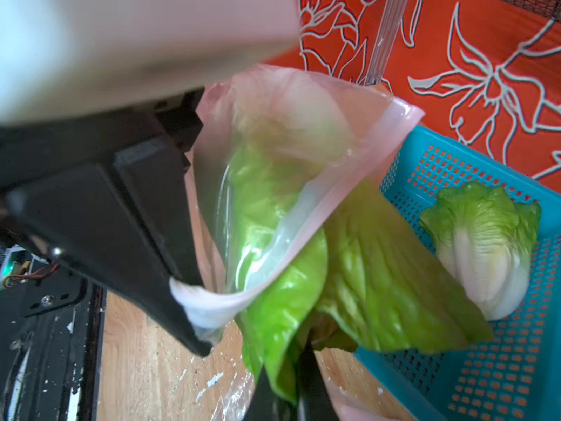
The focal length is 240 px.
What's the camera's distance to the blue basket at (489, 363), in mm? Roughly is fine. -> Approximately 259 millimeters.
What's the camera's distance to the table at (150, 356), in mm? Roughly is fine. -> Approximately 306 millimeters.
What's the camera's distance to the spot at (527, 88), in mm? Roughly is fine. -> Approximately 385 millimeters.
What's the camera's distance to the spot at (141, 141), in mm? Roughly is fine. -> Approximately 78 millimeters.
